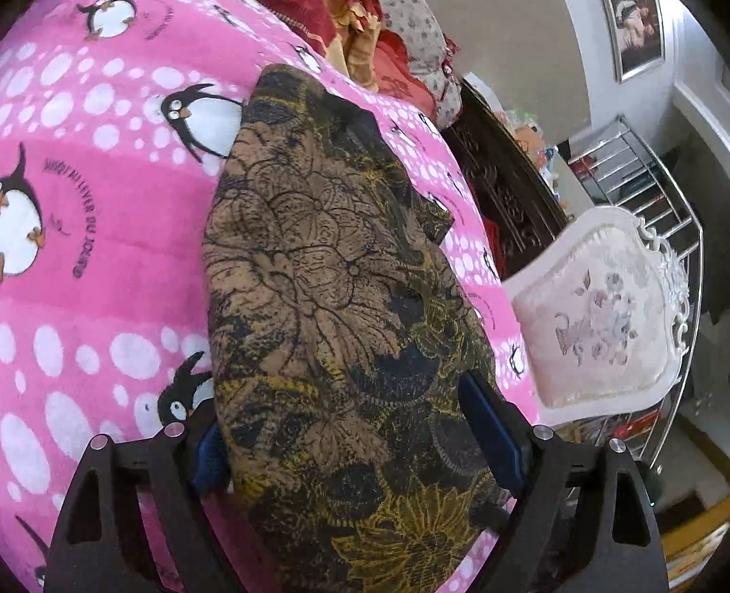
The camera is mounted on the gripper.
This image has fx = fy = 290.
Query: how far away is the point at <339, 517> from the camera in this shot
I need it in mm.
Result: 80 mm.
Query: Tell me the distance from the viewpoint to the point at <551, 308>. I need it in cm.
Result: 56.9 cm.
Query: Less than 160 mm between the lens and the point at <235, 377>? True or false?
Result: True.
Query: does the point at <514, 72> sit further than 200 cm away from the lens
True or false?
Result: False.
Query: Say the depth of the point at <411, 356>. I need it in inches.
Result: 6.0 in.
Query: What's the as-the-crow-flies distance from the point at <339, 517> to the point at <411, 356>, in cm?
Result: 9.2 cm.
